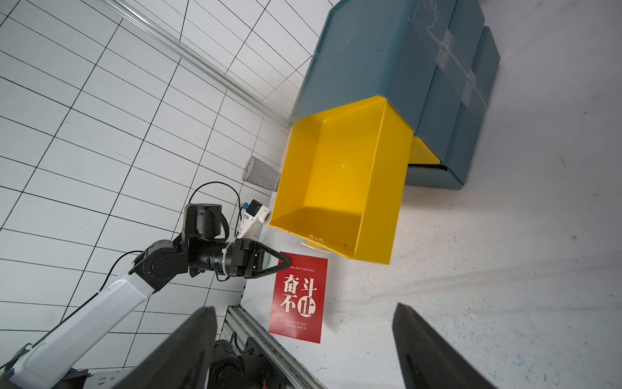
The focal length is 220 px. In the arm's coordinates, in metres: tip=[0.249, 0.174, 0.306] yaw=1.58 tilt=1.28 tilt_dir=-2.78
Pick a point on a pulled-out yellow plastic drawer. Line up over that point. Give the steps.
Pulled-out yellow plastic drawer: at (348, 151)
Spot straight below the gripper: (495, 353)
Offset right in the image: about -0.045 m
Offset up in the image: about 0.228 m
Image right, in the arm's axes = (cos(yaw), sin(yaw)) = (cos(1.58), sin(1.58)) = (-0.009, 1.000)
Image up, in the arm's axes = (-sin(yaw), cos(yaw)) = (-1.000, -0.009)
Move = offset right * image right + offset up * image up = -0.045 * (-0.009, 1.000) + 0.228 * (-1.000, -0.009) = (-0.228, -0.047) m
Target = tip + move = (0.249, 0.174) + (-0.228, -0.047) = (0.021, 0.127) m
Distance to move = sqrt((-0.228)^2 + (-0.047)^2) = 0.233 m
Lined up to begin with (within 0.02 m)? 0.233 >= 0.02, so no
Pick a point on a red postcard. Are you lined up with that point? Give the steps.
Red postcard: at (296, 315)
Spot straight below the gripper: (495, 353)
Offset right in the image: about -0.280 m
Offset up in the image: about 0.065 m
Image right, in the arm's axes = (cos(yaw), sin(yaw)) = (cos(1.58), sin(1.58)) = (-0.009, 1.000)
Image up, in the arm's axes = (-sin(yaw), cos(yaw)) = (-1.000, -0.009)
Move = offset right * image right + offset up * image up = -0.280 * (-0.009, 1.000) + 0.065 * (-1.000, -0.009) = (-0.062, -0.281) m
Target = tip + move = (0.249, 0.174) + (-0.062, -0.281) = (0.187, -0.107) m
Distance to move = sqrt((-0.062)^2 + (-0.281)^2) = 0.288 m
Lined up (within 0.02 m)? 0.288 >= 0.02, so no
